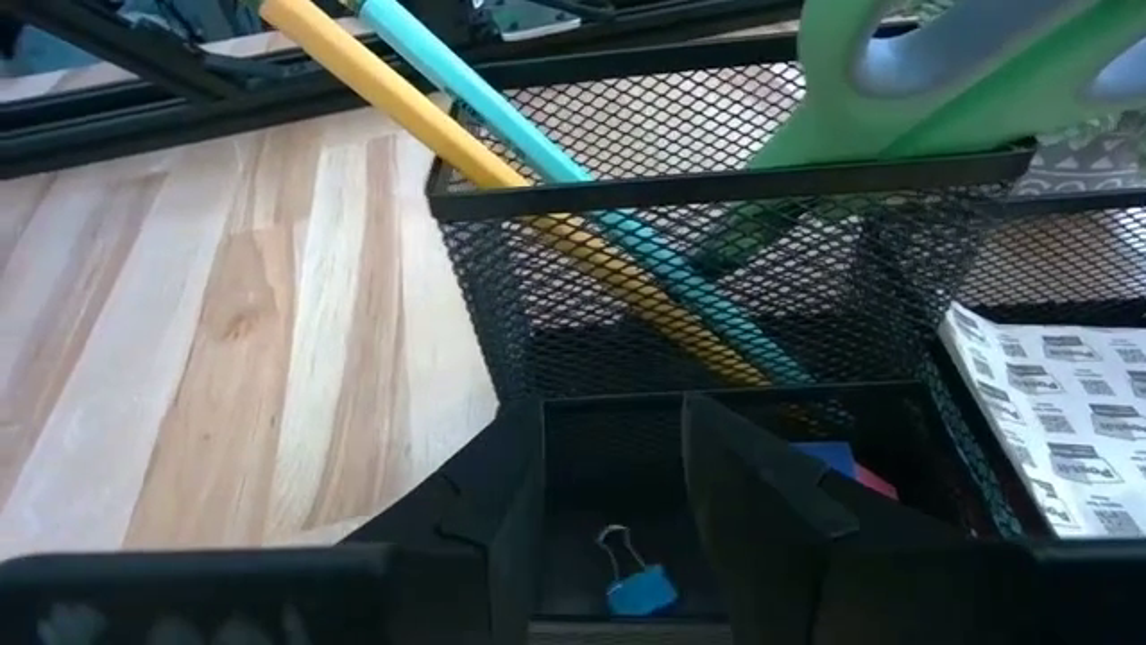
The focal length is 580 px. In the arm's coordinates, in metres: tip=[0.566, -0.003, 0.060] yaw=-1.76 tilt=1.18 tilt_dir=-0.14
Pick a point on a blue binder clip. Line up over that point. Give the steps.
Blue binder clip: at (638, 588)
Spot straight below the gripper: (637, 556)
Gap right in the image ≈ -0.001 m
Gap up in the image ≈ -0.009 m
Image right, in the arm's axes = (cos(yaw), sin(yaw)) = (cos(-1.76), sin(-1.76)) = (-0.188, -0.982)
Image up, in the arm's axes = (-sin(yaw), cos(yaw)) = (0.982, -0.188)
Move = gap right × image right + gap up × image up = -0.001 × (-0.188, -0.982) + (-0.009) × (0.982, -0.188) = (-0.009, 0.003) m
Target = tip + move = (0.566, -0.003) + (-0.009, 0.003) = (0.557, 0.000) m
Distance to move = √((-0.009)² + 0.003²) = 0.009 m
Lined up already (within 0.02 m)? 0.009 < 0.02, so yes
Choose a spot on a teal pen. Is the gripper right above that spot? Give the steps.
Teal pen: at (511, 133)
Spot straight below the gripper: (637, 556)
Gap right in the image ≈ -0.018 m
Gap up in the image ≈ 0.041 m
Image right, in the arm's axes = (cos(yaw), sin(yaw)) = (cos(-1.76), sin(-1.76)) = (-0.188, -0.982)
Image up, in the arm's axes = (-sin(yaw), cos(yaw)) = (0.982, -0.188)
Move = gap right × image right + gap up × image up = -0.018 × (-0.188, -0.982) + 0.041 × (0.982, -0.188) = (0.044, 0.010) m
Target = tip + move = (0.566, -0.003) + (0.044, 0.010) = (0.610, 0.007) m
Distance to move = √(0.044² + 0.010²) = 0.045 m
Lined up (within 0.02 m)? 0.045 ≥ 0.02, so no
